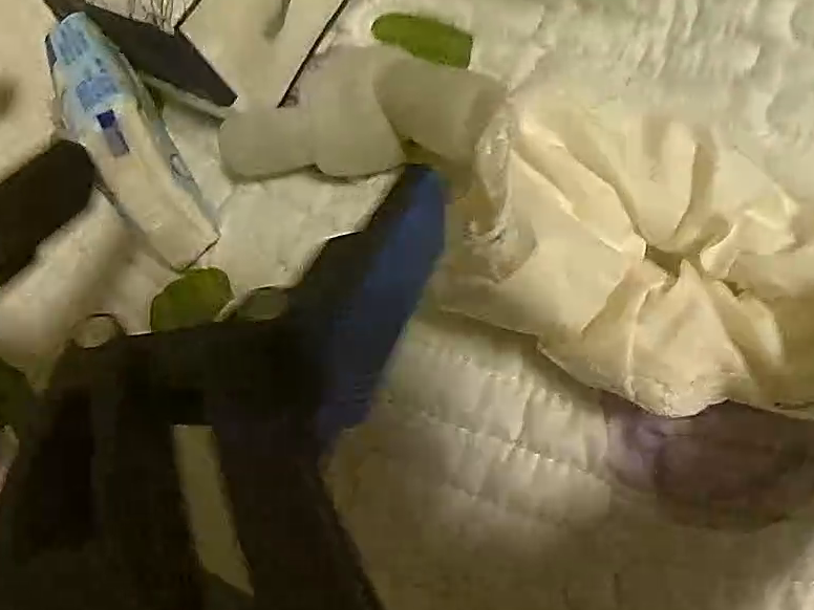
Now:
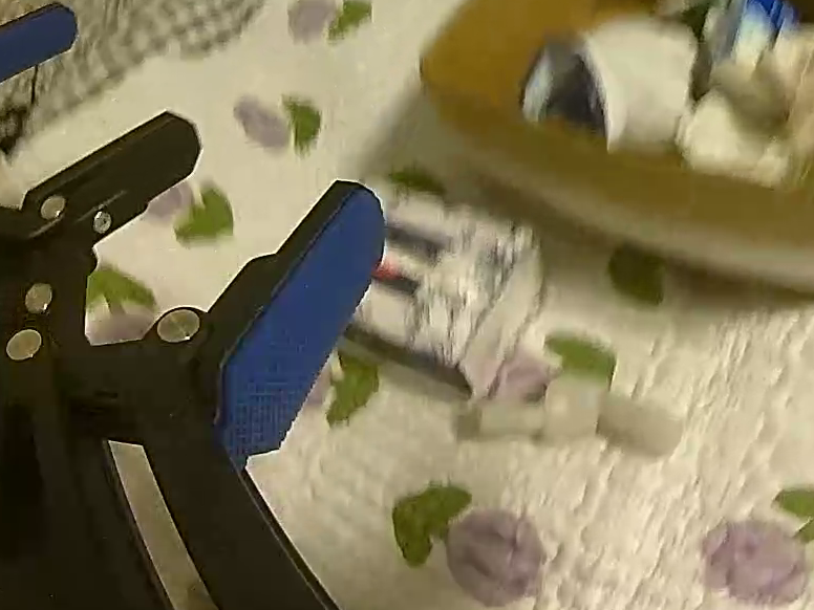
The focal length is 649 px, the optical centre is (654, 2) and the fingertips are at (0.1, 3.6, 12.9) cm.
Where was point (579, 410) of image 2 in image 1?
[354, 98]
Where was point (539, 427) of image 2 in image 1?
[306, 142]
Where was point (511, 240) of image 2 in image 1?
out of view
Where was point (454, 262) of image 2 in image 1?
out of view
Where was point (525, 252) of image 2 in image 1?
out of view
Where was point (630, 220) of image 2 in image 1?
out of view
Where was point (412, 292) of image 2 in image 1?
out of view
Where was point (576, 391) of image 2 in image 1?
[354, 66]
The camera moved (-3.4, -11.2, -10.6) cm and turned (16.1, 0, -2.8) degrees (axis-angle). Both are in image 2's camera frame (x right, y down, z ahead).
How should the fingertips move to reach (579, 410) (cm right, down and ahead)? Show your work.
In image 1: (354, 98)
Lens distortion: significant, but it mostly cancels in the depth
Corrected for the turn = (354, 98) rotated by (-16.1, 0, 2.8) degrees = (320, 281)
Parallax in x = 320 - 579 = -259 px
Pixels from centre = 320 - 654 = -334 px
Depth = (focal length * move right - pixels from centre * move ahead) / parallax = (649 * (-3.4) - (-334) * (-10.6)) / (-259) = (-2206.6 - 3540.4) / (-259) = -5747 / (-259) = 22.2 cm
Right of the camera ~ -3.0 cm
Down from the camera ~ 16.4 cm
From the fingertips = (right, down, depth) - fingertips = (-3.0, 16.4, 22.2) - (0.1, 3.6, 12.9) = (-3.1, 12.8, 9.3) cm
Between the fingers? no
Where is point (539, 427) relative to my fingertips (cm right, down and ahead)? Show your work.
In image 1: (306, 142)
Lens distortion: significant, but it mostly cancels in the depth
Corrected for the turn = (306, 142) rotated by (-16.1, 0, 2.8) degrees = (257, 331)
Parallax in x = 257 - 539 = -282 px
Pixels from centre = 257 - 654 = -397 px
Depth = (focal length * move right - pixels from centre * move ahead) / parallax = (649 * (-3.4) - (-397) * (-10.6)) / (-282) = (-2206.6 - 4208.2) / (-282) = -6414.8 / (-282) = 22.7 cm
Right of the camera ~ -4.8 cm
Down from the camera ~ 17.9 cm
From the fingertips = (right, down, depth) - fingertips = (-4.8, 17.9, 22.7) - (0.1, 3.6, 12.9) = (-4.9, 14.3, 9.8) cm
Between the fingers? no
